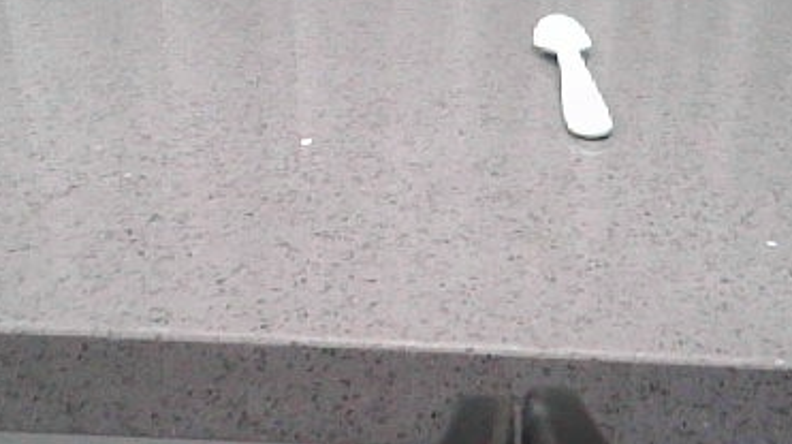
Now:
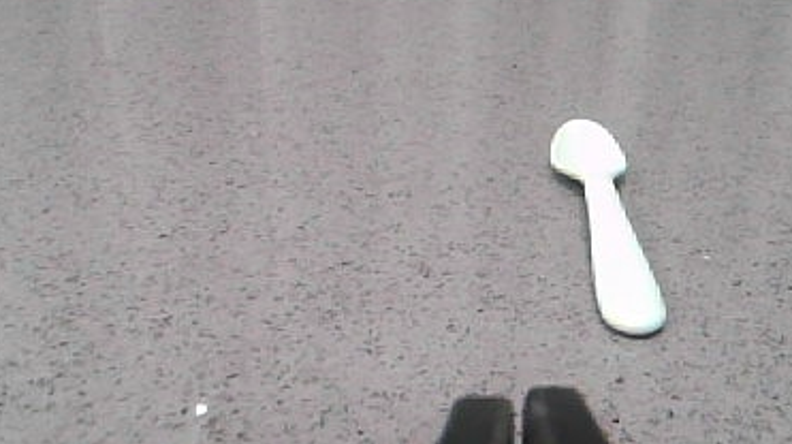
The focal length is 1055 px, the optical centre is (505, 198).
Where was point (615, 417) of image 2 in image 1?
[572, 176]
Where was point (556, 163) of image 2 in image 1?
[537, 43]
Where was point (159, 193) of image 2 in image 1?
[242, 59]
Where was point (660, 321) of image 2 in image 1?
[608, 130]
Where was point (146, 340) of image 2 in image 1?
[252, 135]
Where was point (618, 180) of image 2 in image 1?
[584, 53]
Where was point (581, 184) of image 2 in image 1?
[556, 56]
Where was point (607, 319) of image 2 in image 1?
[571, 129]
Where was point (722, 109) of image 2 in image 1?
[670, 16]
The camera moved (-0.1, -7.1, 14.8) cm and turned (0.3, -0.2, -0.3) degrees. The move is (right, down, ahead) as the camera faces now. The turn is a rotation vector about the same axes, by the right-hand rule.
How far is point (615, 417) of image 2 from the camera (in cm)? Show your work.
In image 1: (572, 176)
Lens distortion: small
Corrected for the turn = (572, 176) rotated by (-0.3, 0.2, 0.3) degrees = (576, 182)
Shift in y = 182 - 417 = -235 px
Pixels from centre = 182 - 198 = -16 px
Depth = (focal length * move down - pixels from centre * move ahead) / shift = (1055 * (-7.1) - (-16) * 14.8) / (-235) = (-7490.5 - (-236.8)) / (-235) = -7253.7 / (-235) = 30.9 cm
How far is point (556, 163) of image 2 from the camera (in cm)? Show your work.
In image 1: (537, 43)
Lens distortion: small
Corrected for the turn = (537, 43) rotated by (-0.3, 0.2, 0.3) degrees = (541, 49)
Shift in y = 49 - 163 = -114 px
Pixels from centre = 49 - 198 = -149 px
Depth = (focal length * move down - pixels from centre * move ahead) / shift = (1055 * (-7.1) - (-149) * 14.8) / (-114) = (-7490.5 - (-2205.2)) / (-114) = -5285.3 / (-114) = 46.4 cm
